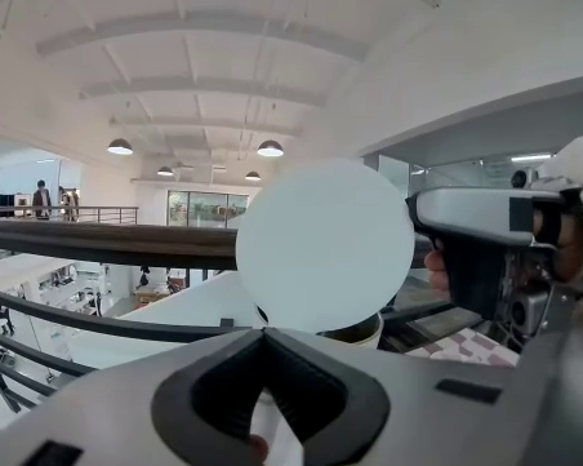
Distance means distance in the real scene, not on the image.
How distant is the spot at pixel [394, 314] from the spot at pixel [167, 204]?
about 19.7 feet
Which one is farther, camera-wise: the spot at pixel [439, 271] or the spot at pixel [321, 146]?
the spot at pixel [321, 146]
Compare the depth of the spot at pixel [394, 314] and the spot at pixel [196, 102]. Which is farther?
the spot at pixel [196, 102]
More than 7.3 feet between the camera and the spot at pixel [303, 88]? (yes/no)
yes
